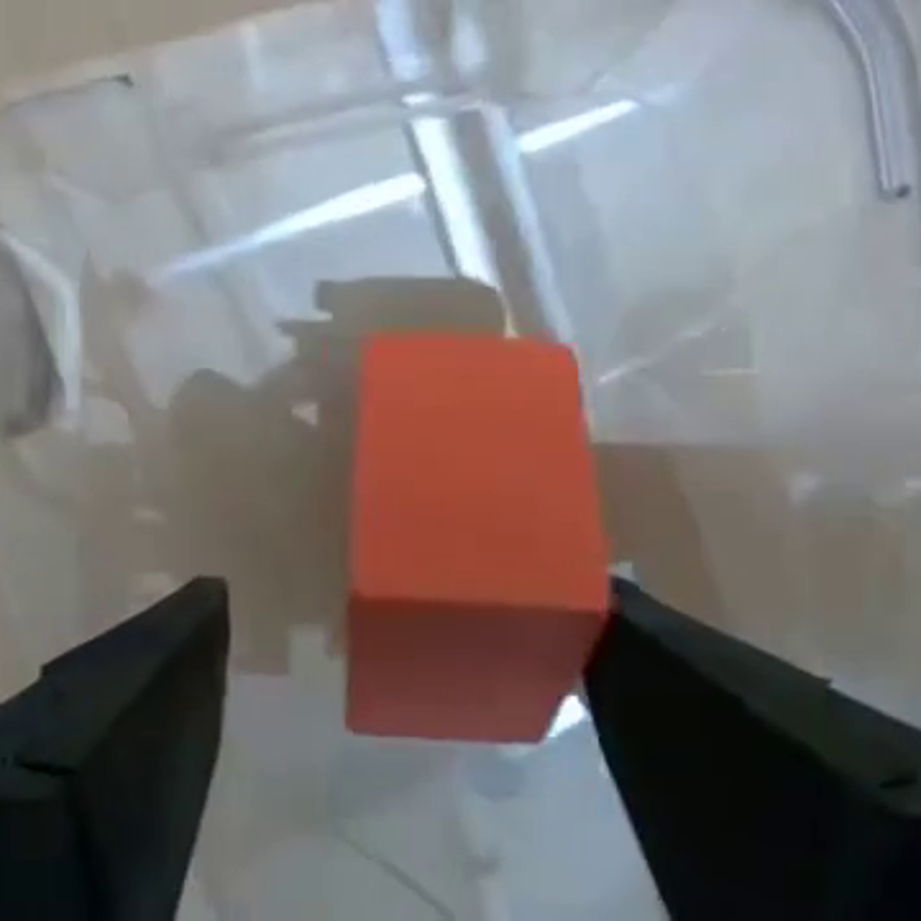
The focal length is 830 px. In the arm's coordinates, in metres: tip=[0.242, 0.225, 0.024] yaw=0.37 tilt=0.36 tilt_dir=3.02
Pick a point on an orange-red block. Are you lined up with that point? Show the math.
Orange-red block: at (477, 551)
Where the gripper would land: (421, 604)
Error right in the picture ≈ 0.009 m
Error up in the picture ≈ 0.013 m
Picture right, in the arm's axes = (cos(yaw), sin(yaw)) = (cos(0.37), sin(0.37)) = (0.932, 0.362)
Picture up, in the arm's axes = (-sin(yaw), cos(yaw)) = (-0.362, 0.932)
Move = error right × picture right + error up × picture up = 0.009 × (0.932, 0.362) + 0.013 × (-0.362, 0.932) = (0.004, 0.015) m
Target = tip + move = (0.242, 0.225) + (0.004, 0.015) = (0.246, 0.240) m
Length of the move = √(0.004² + 0.015²) = 0.016 m
Lined up (within 0.02 m)? 0.016 < 0.02, so yes
